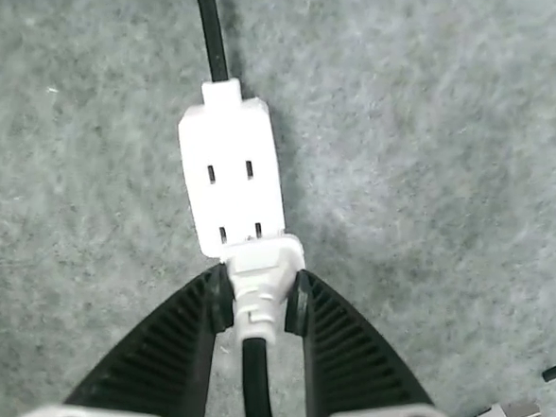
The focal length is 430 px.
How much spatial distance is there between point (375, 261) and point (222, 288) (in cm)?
9.9

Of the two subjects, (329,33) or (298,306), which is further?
(329,33)

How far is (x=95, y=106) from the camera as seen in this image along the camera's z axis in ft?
0.501

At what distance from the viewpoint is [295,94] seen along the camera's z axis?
16.4 cm

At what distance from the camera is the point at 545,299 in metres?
0.212

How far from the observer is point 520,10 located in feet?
0.522

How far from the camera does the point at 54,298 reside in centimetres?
18.6

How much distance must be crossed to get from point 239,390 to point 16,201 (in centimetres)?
13.4

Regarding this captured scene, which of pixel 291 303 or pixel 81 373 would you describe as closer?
pixel 291 303

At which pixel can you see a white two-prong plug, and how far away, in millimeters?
(255, 267), 131 millimeters

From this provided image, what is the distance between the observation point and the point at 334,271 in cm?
19.4

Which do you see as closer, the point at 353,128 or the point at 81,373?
the point at 353,128

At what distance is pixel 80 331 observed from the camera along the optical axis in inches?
7.68

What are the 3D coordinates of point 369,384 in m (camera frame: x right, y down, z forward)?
(0.018, 0.035, 0.087)

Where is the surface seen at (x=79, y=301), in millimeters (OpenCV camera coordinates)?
(-87, 41, 188)

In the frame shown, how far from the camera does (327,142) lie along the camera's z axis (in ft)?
0.575

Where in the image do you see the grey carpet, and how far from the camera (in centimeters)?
(427,130), 17.7 centimeters

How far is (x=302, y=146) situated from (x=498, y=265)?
11.0cm

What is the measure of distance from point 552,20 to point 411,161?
2.82 inches

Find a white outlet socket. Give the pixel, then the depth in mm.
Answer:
[231,182], 147 mm
